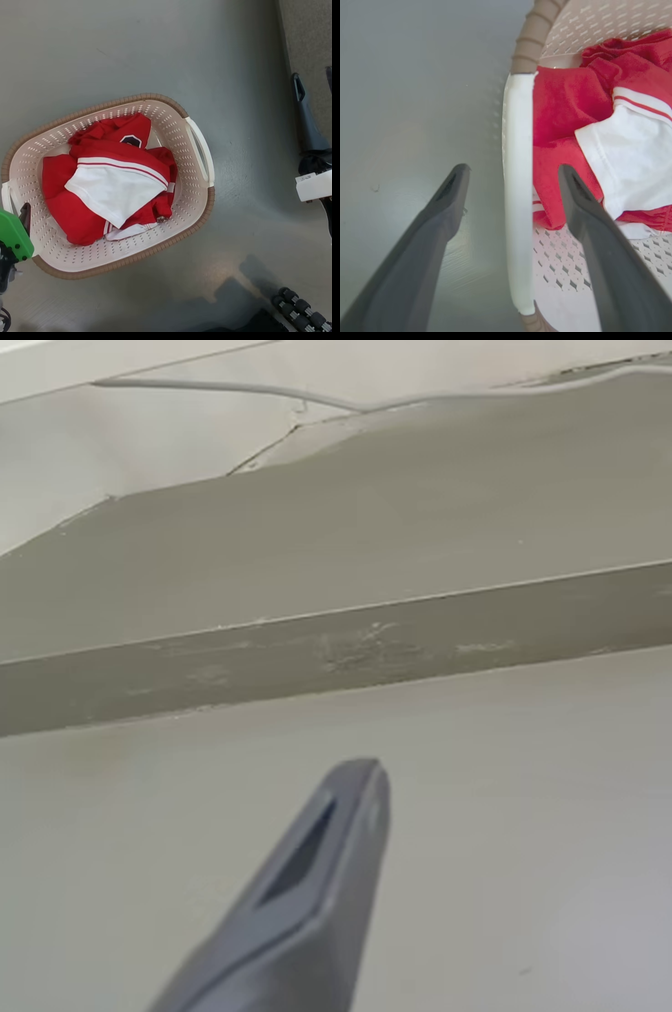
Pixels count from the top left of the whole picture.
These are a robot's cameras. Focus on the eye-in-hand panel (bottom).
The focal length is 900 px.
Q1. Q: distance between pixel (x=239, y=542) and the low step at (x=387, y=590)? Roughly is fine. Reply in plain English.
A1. The actual distance between pixel (x=239, y=542) and the low step at (x=387, y=590) is close to 0.18m.

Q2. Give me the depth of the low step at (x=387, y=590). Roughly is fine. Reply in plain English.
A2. The camera sees the low step at (x=387, y=590) at a depth of 0.65m.

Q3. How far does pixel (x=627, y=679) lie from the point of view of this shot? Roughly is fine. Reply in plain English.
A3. Pixel (x=627, y=679) sits 0.59m from the camera.

